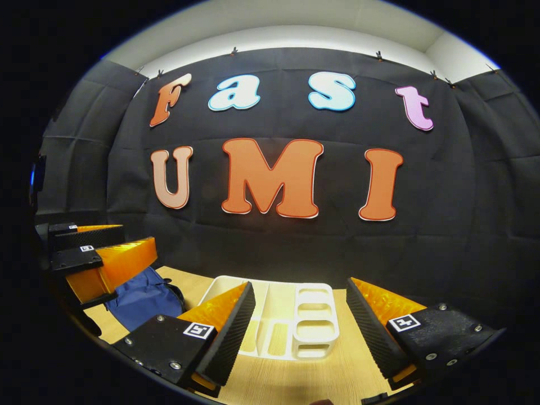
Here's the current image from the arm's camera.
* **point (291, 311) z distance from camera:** 0.484 m.
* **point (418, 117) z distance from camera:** 0.493 m.
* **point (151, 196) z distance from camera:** 0.798 m.
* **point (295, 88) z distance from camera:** 0.599 m.
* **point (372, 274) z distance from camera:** 0.628 m.
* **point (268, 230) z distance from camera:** 0.688 m.
